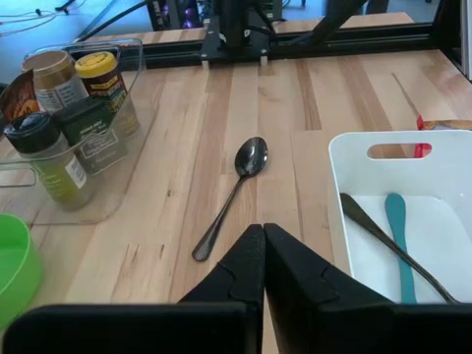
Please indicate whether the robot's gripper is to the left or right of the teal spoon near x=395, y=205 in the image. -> left
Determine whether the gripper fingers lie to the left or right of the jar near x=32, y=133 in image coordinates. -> right
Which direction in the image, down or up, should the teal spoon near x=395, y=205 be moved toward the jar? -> up
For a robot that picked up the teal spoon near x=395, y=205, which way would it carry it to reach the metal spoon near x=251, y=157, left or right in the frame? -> left
